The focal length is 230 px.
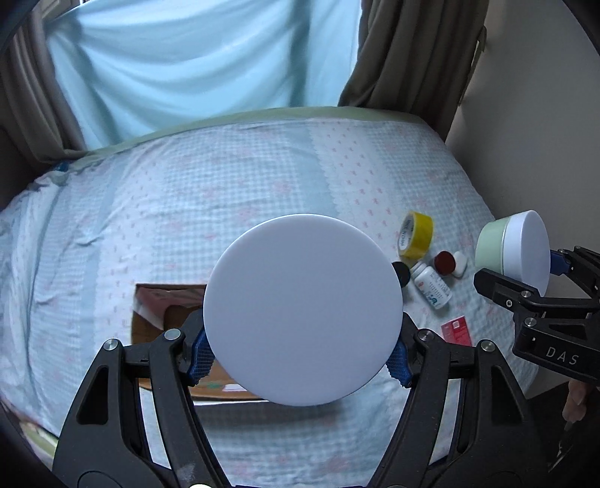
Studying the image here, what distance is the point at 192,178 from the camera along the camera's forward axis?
537 mm

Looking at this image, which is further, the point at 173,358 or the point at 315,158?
the point at 315,158

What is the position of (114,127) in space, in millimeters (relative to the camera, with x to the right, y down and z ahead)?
(-875, -480, 741)

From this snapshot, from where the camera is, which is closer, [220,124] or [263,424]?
[263,424]

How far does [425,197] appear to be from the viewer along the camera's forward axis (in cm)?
53.9

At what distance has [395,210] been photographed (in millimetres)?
515

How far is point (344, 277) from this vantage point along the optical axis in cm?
7.5

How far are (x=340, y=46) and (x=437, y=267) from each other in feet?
2.81

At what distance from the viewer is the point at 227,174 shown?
545 millimetres

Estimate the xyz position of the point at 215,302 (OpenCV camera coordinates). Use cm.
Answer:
(-2.8, 2.4, 7.0)

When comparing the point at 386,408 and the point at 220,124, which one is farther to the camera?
the point at 220,124

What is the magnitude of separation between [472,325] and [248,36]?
1095 millimetres

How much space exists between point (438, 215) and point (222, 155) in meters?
0.59

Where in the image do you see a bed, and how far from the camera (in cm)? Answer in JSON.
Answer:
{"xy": [225, 210], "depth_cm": 49.2}

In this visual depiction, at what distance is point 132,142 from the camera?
0.61 m

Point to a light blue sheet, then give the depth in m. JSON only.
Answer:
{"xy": [195, 55], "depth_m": 0.614}

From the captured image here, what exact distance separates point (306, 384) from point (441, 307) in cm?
46.3

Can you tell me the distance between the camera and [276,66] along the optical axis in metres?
0.74

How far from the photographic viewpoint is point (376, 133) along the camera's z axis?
0.65 m
